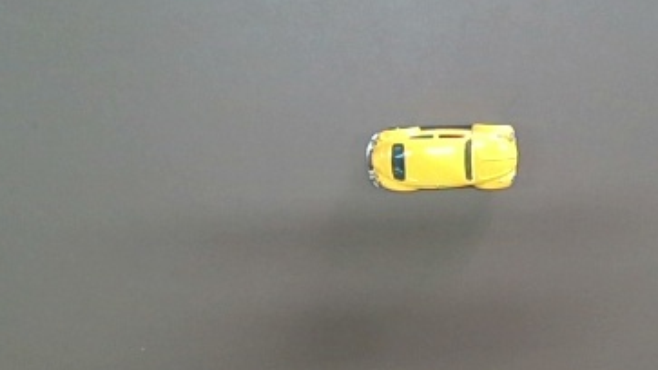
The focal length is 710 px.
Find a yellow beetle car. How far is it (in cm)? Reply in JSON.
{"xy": [408, 158], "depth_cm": 49.3}
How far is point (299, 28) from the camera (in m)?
0.509
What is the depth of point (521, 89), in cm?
52.1
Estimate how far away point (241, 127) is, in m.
0.520
